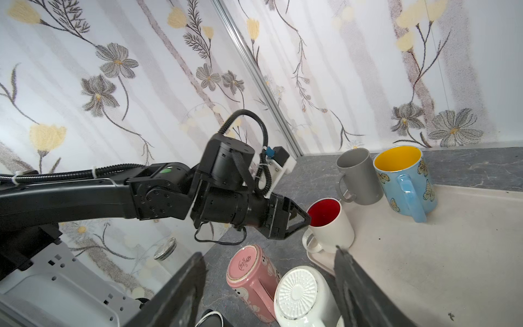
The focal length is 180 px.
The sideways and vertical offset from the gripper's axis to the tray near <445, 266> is 27.8 centimetres right and 18.4 centimetres down.
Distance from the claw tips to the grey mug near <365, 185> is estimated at 41.4 centimetres.
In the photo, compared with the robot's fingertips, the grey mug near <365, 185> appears higher.
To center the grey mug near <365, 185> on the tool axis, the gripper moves 23.4 centimetres right and 16.6 centimetres down.
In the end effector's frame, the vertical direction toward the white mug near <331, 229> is down.
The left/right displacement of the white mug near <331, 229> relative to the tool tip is 13.0 centimetres right.
